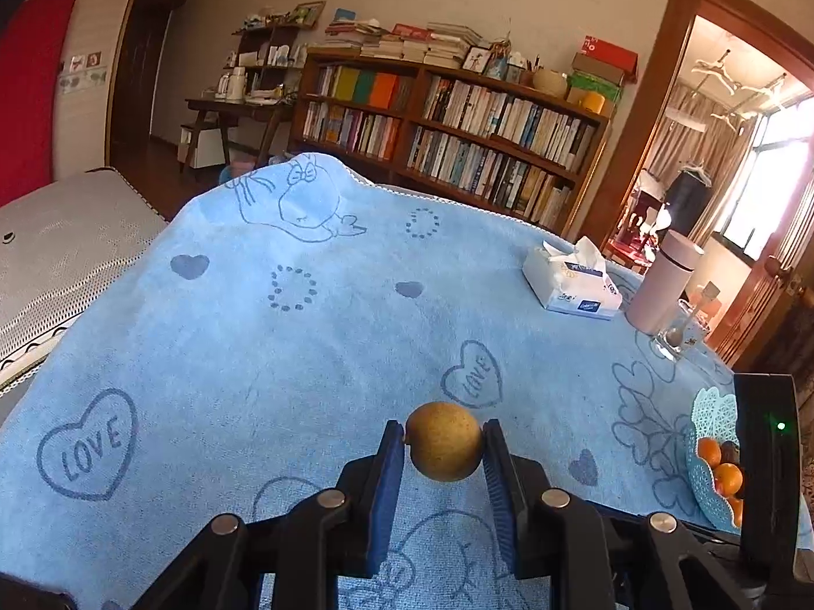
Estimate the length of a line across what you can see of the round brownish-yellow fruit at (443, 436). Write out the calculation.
Actual size: about 2.8 cm
Edge pixels: (443, 402), (443, 481)
Size in pixels = 481 - 402 = 79 px
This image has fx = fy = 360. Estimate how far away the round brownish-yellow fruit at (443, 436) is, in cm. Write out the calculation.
Depth = focal length * actual size / size in pixels = 360 * 2.8 / 79 = 12.8 cm
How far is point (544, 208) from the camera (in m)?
1.339
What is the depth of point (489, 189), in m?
1.435
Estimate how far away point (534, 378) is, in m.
0.339
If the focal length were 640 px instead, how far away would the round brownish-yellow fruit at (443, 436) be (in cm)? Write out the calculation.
Depth = focal length * actual size / size in pixels = 640 * 2.8 / 79 = 22.7 cm
